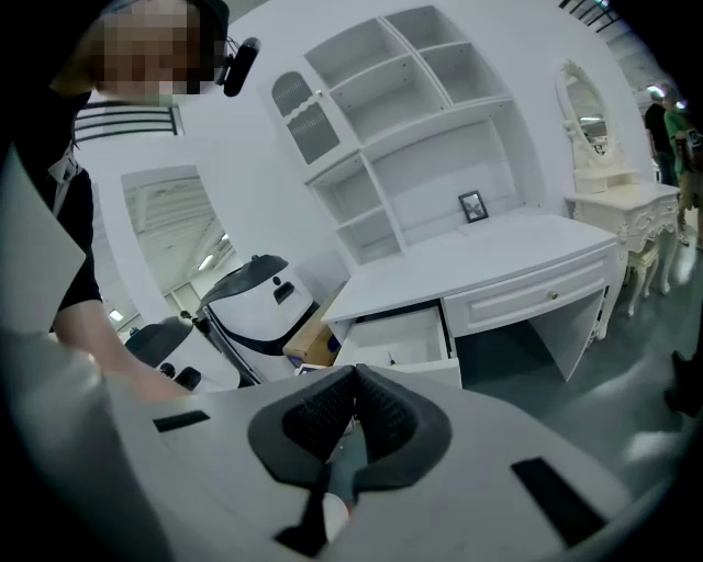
The distance from the camera to the open drawer @ (401,338) is five hundred eighty-six millimetres.
The real-world distance between the open drawer @ (401,338) and the point at (259,249) is approximately one thousand three hundred fifteen millimetres.
The image puts the point at (259,249) at a depth of one thousand three hundred millimetres.
From where the picture was taken, the point at (202,273) is about four thousand two hundred forty-six millimetres away.
Comparing the point at (294,311) and the point at (292,217), the more distant object is the point at (292,217).
